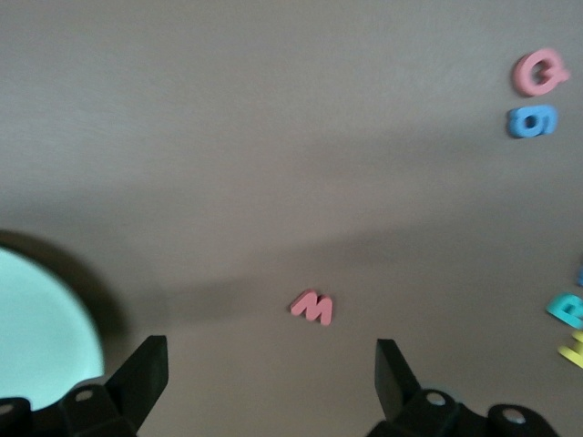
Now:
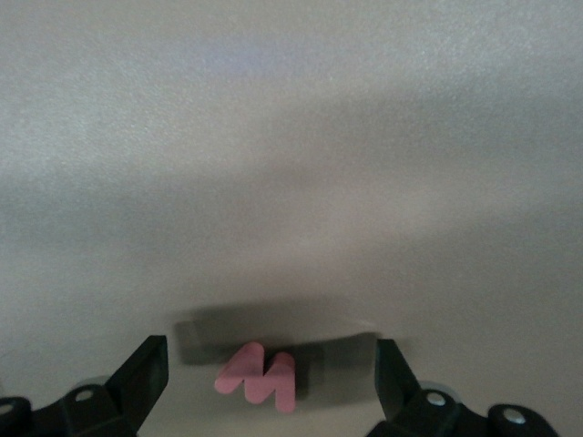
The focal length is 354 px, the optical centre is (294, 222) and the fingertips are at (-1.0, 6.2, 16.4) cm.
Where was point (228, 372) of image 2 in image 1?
[299, 303]
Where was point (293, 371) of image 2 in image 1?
[332, 302]
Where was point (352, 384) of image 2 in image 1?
[358, 313]
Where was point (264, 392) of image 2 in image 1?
[316, 314]
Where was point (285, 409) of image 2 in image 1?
[325, 323]
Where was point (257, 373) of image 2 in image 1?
[313, 304]
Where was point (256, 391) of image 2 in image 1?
[311, 314]
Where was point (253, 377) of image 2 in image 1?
[311, 306]
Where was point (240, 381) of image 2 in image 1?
[305, 308]
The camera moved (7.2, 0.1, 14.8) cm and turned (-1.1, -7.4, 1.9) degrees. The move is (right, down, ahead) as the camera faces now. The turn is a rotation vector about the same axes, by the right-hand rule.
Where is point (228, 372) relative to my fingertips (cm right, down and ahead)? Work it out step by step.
Same point in image 1: (299, 303)
Lens distortion: small
Corrected for the turn = (299, 303) rotated by (1.1, 7.4, -1.9) degrees = (348, 296)
Parallax in x = 348 - 228 = 120 px
Pixels from centre = 348 - 294 = 54 px
Depth = (focal length * move right - pixels from centre * move ahead) / parallax = (354 * 7.2 - 54 * 14.8) / 120 = (2548.8 - 799.2) / 120 = 1749.6 / 120 = 14.6 cm
Right of the camera = (x - centre x) * depth / focal length = (228 - 294) * 14.6 / 354 = -2.7 cm
Down from the camera = (y - centre y) * depth / focal length = (372 - 222) * 14.6 / 354 = 6.2 cm
From the fingertips = (right, down, depth) - fingertips = (-2.7, 6.2, 14.6) - (-1.0, 6.2, 16.4) = (-1.7, 0.0, -1.8) cm
Would the fingertips close on that exact spot? yes
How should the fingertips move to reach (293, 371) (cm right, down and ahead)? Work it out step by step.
Same point in image 1: (332, 302)
Lens distortion: small
Corrected for the turn = (332, 302) rotated by (1.1, 7.4, -1.9) degrees = (381, 295)
Parallax in x = 381 - 293 = 88 px
Pixels from centre = 381 - 294 = 87 px
Depth = (focal length * move right - pixels from centre * move ahead) / parallax = (354 * 7.2 - 87 * 14.8) / 88 = (2548.8 - 1287.6) / 88 = 1261.2 / 88 = 14.3 cm
Right of the camera = (x - centre x) * depth / focal length = (293 - 294) * 14.3 / 354 = 0.0 cm
Down from the camera = (y - centre y) * depth / focal length = (371 - 222) * 14.3 / 354 = 6.0 cm
From the fingertips = (right, down, depth) - fingertips = (0.0, 6.0, 14.3) - (-1.0, 6.2, 16.4) = (1.0, -0.2, -2.1) cm
Would the fingertips close on that exact spot? yes
